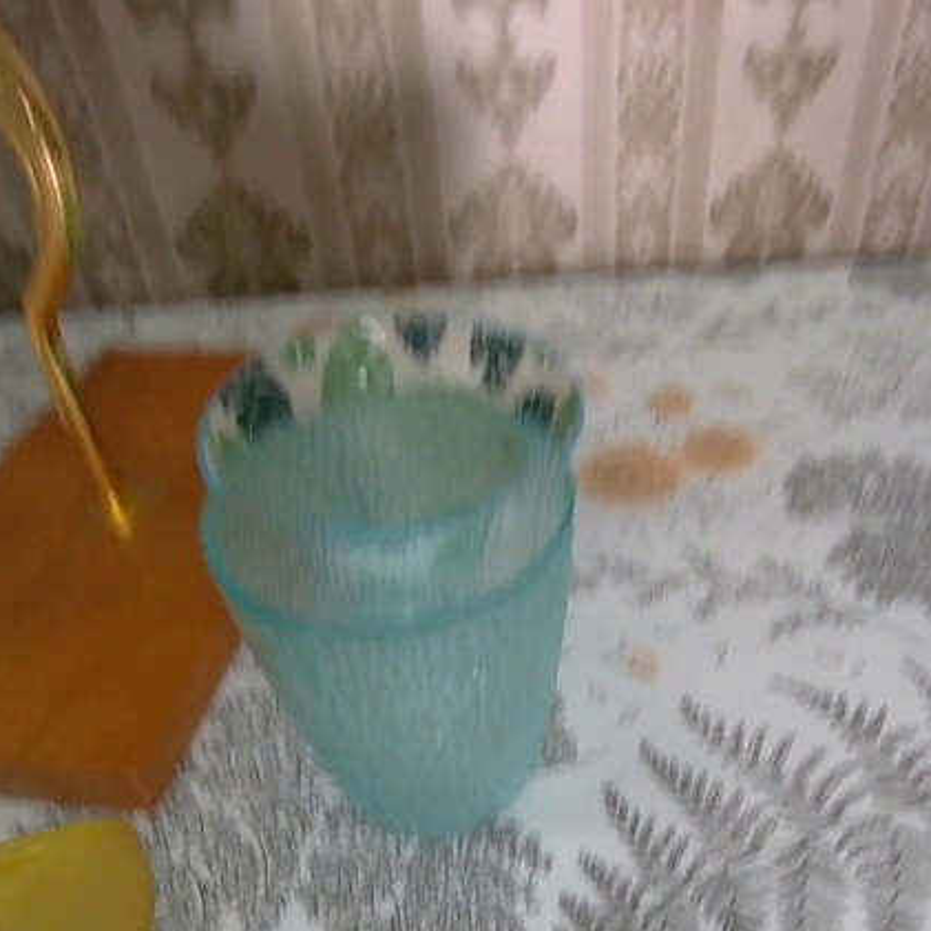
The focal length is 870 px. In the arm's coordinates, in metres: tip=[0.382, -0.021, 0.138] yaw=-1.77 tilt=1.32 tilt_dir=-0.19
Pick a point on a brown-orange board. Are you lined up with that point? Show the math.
Brown-orange board: pixel (32, 576)
Going straight down, the gripper lands: below the image
Gap right in the image: about -0.176 m
Gap up in the image: about 0.155 m
Image right, in the arm's axes = (cos(yaw), sin(yaw)) = (cos(-1.77), sin(-1.77)) = (-0.198, -0.980)
Image up, in the arm's axes = (-sin(yaw), cos(yaw)) = (0.980, -0.198)
Move = gap right * image right + gap up * image up = -0.176 * (-0.198, -0.980) + 0.155 * (0.980, -0.198) = (0.187, 0.142) m
New position = tip + move = (0.382, -0.021) + (0.187, 0.142) = (0.569, 0.121) m
Distance to move = sqrt(0.187^2 + 0.142^2) = 0.235 m
Lined up (within 0.02 m)? 0.235 >= 0.02, so no
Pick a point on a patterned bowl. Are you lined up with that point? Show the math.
Patterned bowl: pixel (396, 365)
Going straight down, the gripper lands: below the image
Gap right in the image: about -0.066 m
Gap up in the image: about 0.240 m
Image right, in the arm's axes = (cos(yaw), sin(yaw)) = (cos(-1.77), sin(-1.77)) = (-0.198, -0.980)
Image up, in the arm's axes = (-sin(yaw), cos(yaw)) = (0.980, -0.198)
Move = gap right * image right + gap up * image up = -0.066 * (-0.198, -0.980) + 0.240 * (0.980, -0.198) = (0.248, 0.017) m
New position = tip + move = (0.382, -0.021) + (0.248, 0.017) = (0.630, -0.004) m
Distance to move = sqrt(0.248^2 + 0.017^2) = 0.249 m
Lined up (within 0.02 m)? 0.249 >= 0.02, so no
